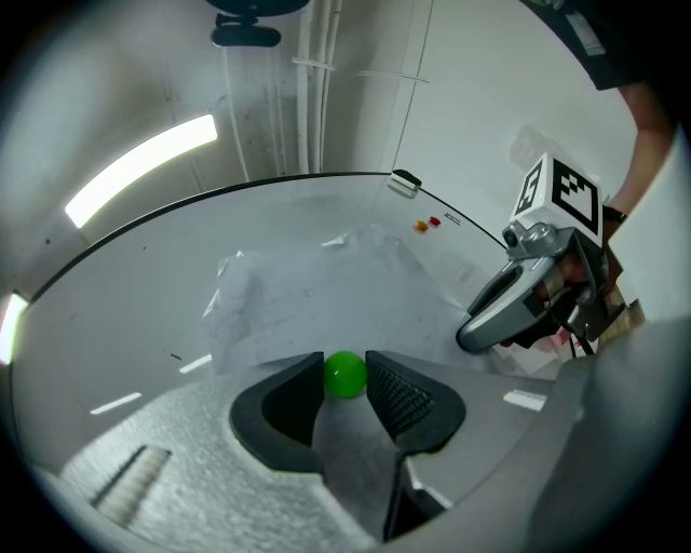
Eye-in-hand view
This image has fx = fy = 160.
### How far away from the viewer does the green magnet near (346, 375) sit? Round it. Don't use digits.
ten centimetres

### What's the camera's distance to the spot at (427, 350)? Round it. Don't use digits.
fourteen centimetres

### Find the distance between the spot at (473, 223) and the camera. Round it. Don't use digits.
fifty-three centimetres

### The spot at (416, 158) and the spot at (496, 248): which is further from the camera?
the spot at (416, 158)

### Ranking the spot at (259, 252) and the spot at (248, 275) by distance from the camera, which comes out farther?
the spot at (259, 252)

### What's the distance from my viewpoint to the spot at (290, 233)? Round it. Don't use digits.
twenty-one centimetres

